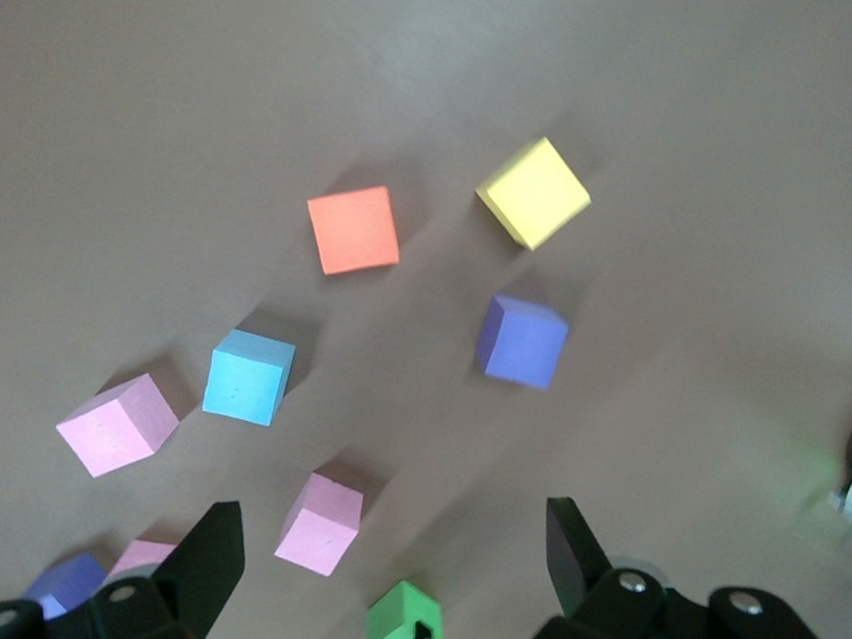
Prompt: A person stands across from the camera looking straight at it. To that person, is the orange block seen at <356, 230> on the right or left side of the purple block seen at <522, 341>?
Response: right

Prompt: A point further along the ray from the purple block seen at <522, 341> past the orange block seen at <356, 230> lies on which side of the orange block seen at <356, 230>, right or left?
Response: left

Prompt: Which direction, left or right, in the camera's frame, would you tell someone to slide the gripper so it sits level with the yellow block seen at <533, 193> side to side?
Response: right

